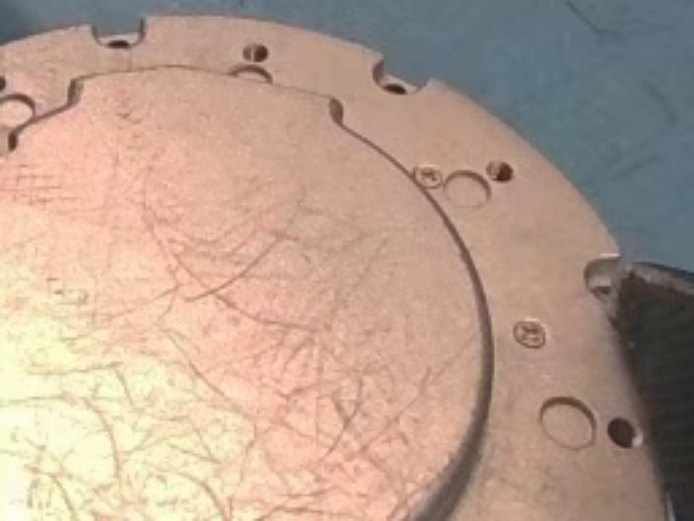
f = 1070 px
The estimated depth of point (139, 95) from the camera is 4 inches.
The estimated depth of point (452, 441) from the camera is 4 inches.
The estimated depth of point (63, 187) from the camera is 4 inches.
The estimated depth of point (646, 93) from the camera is 8 inches.
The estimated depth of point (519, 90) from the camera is 8 inches.
